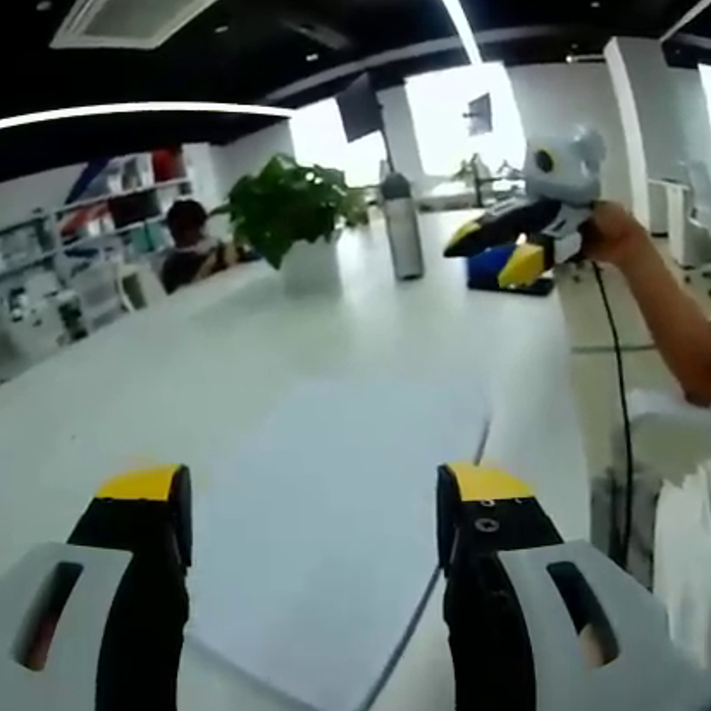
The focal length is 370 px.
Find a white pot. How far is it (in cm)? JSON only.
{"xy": [310, 265], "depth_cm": 84.9}
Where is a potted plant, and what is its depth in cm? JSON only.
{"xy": [286, 209], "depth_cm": 78.0}
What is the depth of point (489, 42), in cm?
357.2
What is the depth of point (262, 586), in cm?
19.9
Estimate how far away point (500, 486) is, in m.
0.085
